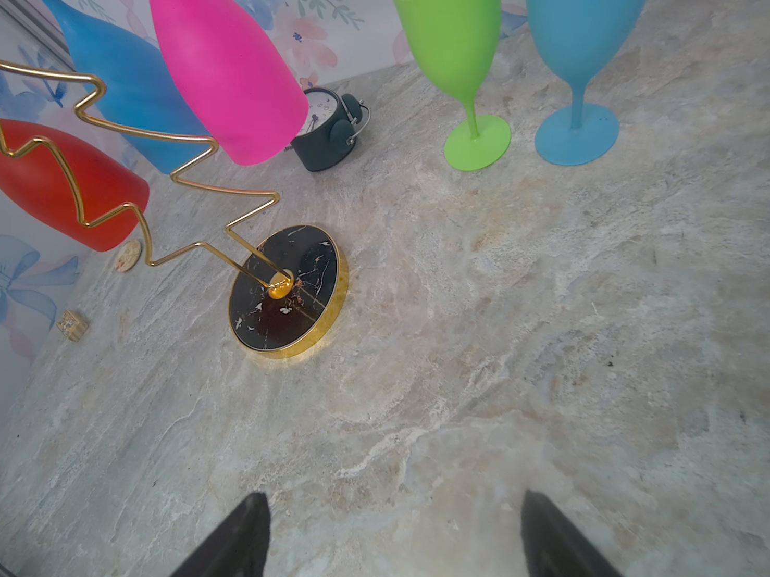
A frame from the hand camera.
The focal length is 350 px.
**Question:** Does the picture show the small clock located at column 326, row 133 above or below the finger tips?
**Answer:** Above

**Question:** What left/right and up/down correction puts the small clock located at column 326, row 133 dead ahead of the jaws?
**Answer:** Left by 79 mm and up by 78 mm

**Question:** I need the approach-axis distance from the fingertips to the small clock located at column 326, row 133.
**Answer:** 425 mm

